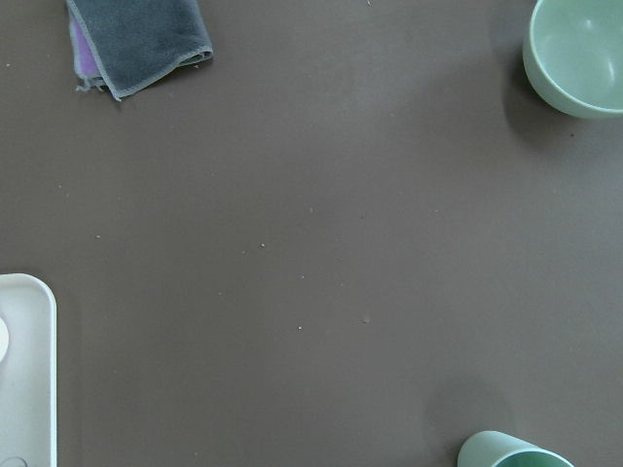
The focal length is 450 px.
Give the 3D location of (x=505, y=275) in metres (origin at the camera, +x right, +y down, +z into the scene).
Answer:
(0.173, 0.039, 0.404)

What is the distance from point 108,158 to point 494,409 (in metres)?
0.417

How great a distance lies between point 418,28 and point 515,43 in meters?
0.095

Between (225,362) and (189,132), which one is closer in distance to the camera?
(225,362)

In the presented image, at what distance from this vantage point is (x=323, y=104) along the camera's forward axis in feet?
1.416

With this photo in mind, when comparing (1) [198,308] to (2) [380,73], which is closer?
(1) [198,308]

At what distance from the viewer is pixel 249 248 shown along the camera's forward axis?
1.350ft

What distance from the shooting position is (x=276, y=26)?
17.49 inches

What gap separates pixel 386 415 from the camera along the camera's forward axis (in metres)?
0.388

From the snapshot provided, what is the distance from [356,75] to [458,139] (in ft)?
0.377

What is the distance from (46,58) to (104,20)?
71 millimetres

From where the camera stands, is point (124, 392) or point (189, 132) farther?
point (189, 132)

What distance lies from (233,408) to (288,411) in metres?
0.048

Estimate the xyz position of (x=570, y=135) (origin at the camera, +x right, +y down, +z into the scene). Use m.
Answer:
(0.243, -0.091, 0.424)

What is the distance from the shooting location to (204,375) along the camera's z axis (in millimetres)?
395

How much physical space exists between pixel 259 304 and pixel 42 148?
0.842 ft

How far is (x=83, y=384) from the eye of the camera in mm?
395

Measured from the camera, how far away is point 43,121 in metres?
0.433

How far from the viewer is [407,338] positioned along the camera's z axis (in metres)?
0.397

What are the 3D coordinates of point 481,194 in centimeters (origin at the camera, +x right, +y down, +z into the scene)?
(15.6, -3.5, 41.6)

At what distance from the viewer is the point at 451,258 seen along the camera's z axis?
1.337 feet
